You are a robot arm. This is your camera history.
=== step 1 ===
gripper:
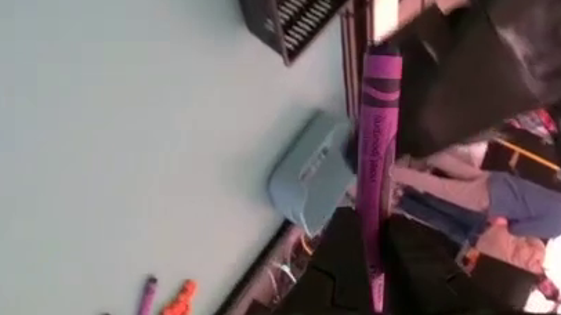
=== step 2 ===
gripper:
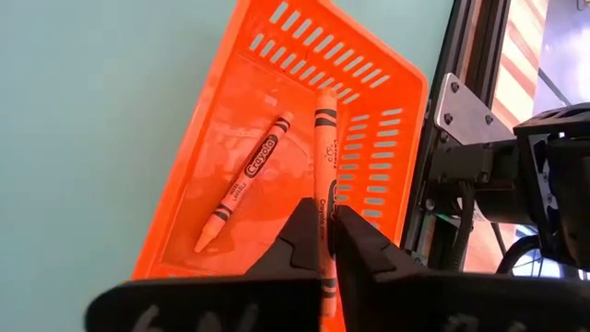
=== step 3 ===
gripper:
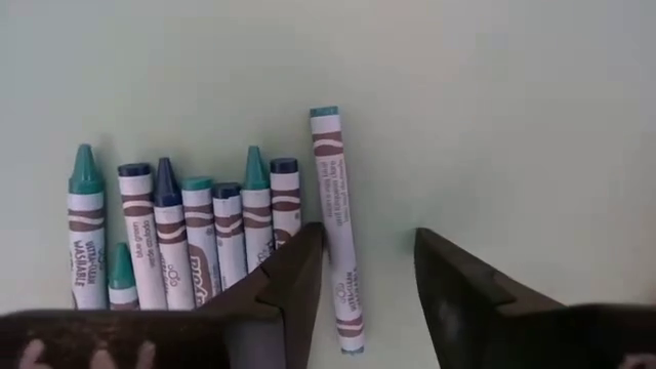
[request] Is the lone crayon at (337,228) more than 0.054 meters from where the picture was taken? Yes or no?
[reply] Yes
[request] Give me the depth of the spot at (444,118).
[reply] About 0.098 meters
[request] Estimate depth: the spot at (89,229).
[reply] About 0.092 meters
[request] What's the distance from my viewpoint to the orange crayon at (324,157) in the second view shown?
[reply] About 0.100 meters
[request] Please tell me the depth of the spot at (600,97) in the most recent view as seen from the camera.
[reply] About 0.103 meters
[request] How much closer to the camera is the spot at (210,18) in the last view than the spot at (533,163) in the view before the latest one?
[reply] 0.064 meters
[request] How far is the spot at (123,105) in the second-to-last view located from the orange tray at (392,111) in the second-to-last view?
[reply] About 0.142 meters
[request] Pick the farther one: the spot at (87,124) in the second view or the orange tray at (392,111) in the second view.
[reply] The orange tray at (392,111) in the second view
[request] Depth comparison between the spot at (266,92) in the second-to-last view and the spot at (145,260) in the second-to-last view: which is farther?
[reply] The spot at (266,92) in the second-to-last view
